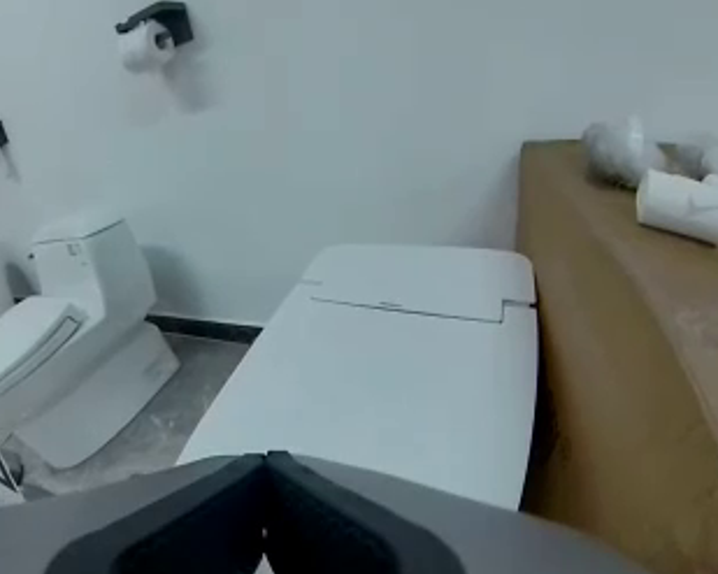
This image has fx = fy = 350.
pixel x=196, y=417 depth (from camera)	96.9 centimeters.
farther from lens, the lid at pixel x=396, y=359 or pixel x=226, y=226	Pixel x=226, y=226.
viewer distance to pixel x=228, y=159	85.6 centimeters.
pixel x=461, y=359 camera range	45.4 centimeters.
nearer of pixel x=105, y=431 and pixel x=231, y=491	Pixel x=231, y=491.
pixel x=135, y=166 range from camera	91.9 centimeters.
